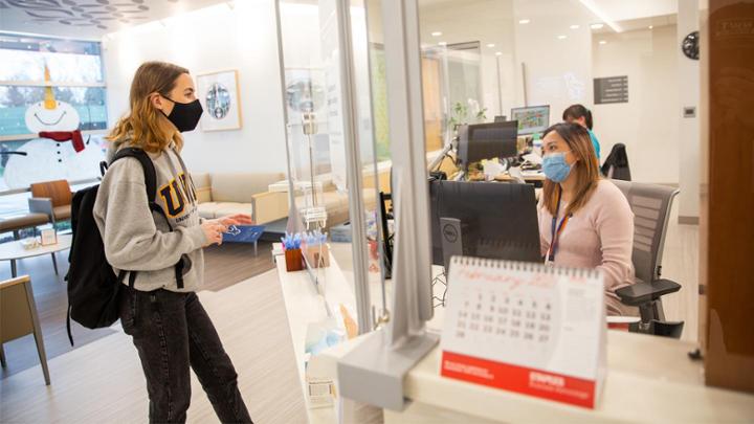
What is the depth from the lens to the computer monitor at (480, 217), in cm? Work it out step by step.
Edges: (431, 222), (537, 222)
Real span across the line of sight ≈ 29.7 cm
Span in the image = 537 - 431 = 106 px
Focal length ≈ 540 px
Depth = focal length · real span / span in the image = 540 · 29.7 / 106 = 151.3 cm
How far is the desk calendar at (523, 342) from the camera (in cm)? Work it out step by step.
Edges: (440, 335), (607, 335)
Real span across the line of sight ≈ 21.8 cm
Span in the image = 607 - 440 = 167 px
Depth = focal length · real span / span in the image = 540 · 21.8 / 167 = 70.5 cm
